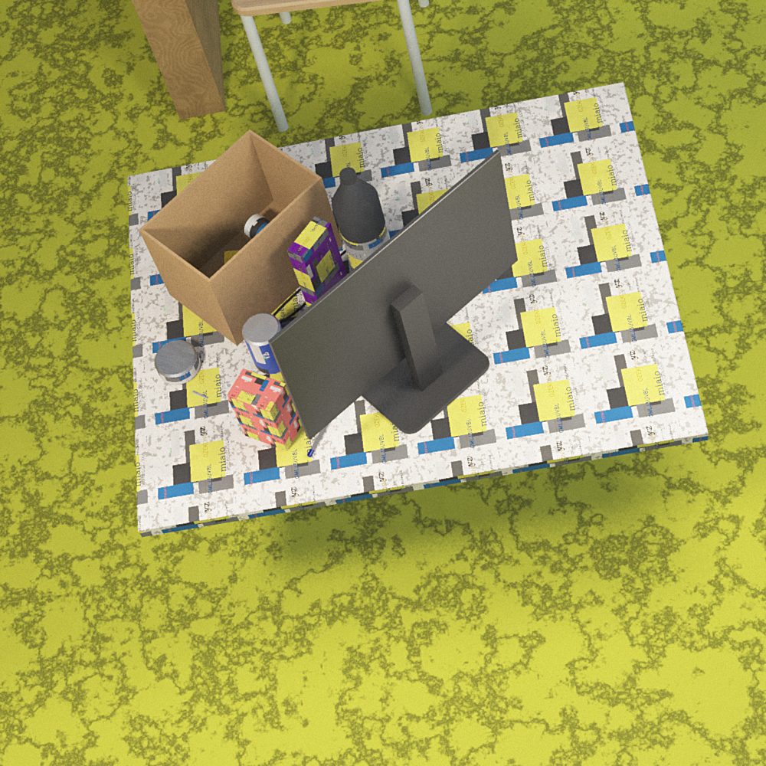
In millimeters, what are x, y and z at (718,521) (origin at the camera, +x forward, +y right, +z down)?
(3666, 723, 298)

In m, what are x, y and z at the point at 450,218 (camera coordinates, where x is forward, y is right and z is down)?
(2.930, 0.116, -0.283)

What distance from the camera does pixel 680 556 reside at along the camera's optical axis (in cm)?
363.7

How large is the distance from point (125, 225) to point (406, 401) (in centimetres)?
145.6

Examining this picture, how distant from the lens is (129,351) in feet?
13.635

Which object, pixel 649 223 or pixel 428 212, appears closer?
pixel 428 212

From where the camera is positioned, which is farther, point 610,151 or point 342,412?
point 610,151

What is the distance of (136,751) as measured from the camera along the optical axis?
360.9cm

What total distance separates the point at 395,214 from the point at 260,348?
0.442 m

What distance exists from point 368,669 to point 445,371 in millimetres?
779

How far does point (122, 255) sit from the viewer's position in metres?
4.316

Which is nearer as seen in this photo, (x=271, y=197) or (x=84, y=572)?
(x=271, y=197)

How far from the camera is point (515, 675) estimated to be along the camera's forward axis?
3.559m

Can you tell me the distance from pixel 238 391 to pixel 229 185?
485 mm

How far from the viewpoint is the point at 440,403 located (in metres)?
3.155

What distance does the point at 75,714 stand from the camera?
12.062ft

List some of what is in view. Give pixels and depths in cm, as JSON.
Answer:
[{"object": "bottle", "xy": [358, 217], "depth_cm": 312.8}]

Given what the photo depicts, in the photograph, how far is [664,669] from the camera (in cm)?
351.2
